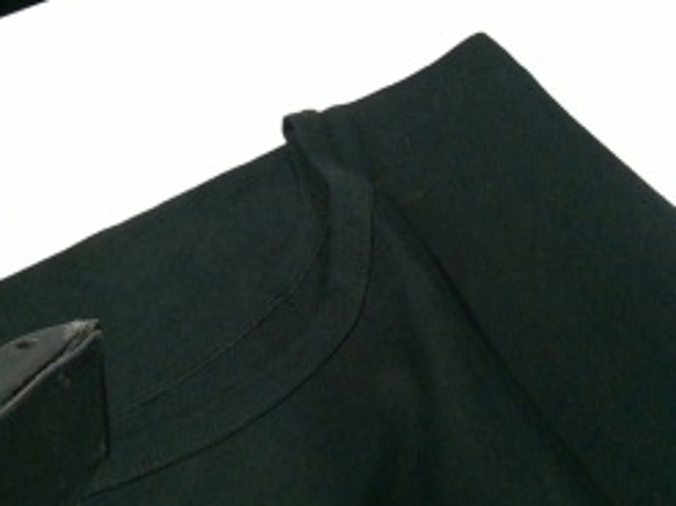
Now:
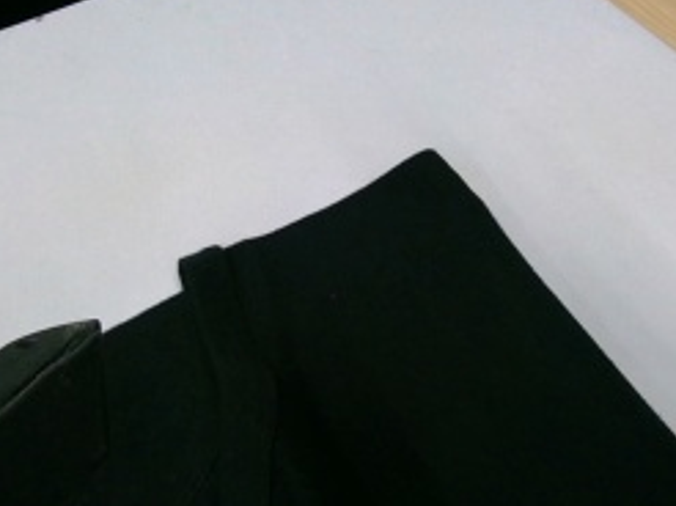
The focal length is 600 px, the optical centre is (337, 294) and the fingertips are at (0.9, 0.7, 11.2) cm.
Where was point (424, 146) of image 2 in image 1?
[476, 30]
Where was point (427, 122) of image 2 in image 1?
[476, 6]
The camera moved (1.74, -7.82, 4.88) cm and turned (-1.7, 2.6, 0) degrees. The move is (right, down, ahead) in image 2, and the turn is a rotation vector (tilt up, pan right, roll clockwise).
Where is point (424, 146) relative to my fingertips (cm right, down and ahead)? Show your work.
Same point in image 1: (476, 30)
Lens distortion: small
Corrected for the turn = (476, 30) rotated by (1.7, -2.6, 0) degrees = (449, 11)
Parallax in y = 11 - 146 = -135 px
Pixels from centre = 11 - 294 = -283 px
Depth = (focal length · move down - pixels from centre · move ahead) / parallax = (600 · (-7.82) - (-283) · 4.88) / (-135) = (-4692 - (-1381.04)) / (-135) = -3310.96 / (-135) = 24.5 cm
Right of the camera = (x - centre x) · depth / focal length = (424 - 337) · 24.5 / 600 = 3.6 cm
Down from the camera = (y - centre y) · depth / focal length = (146 - 294) · 24.5 / 600 = -6.0 cm
Offset = (right, down, depth) - fingertips = (3.6, -6.0, 24.5) - (0.9, 0.7, 11.2) = (2.7, -6.7, 13.3) cm
Between the fingers? no
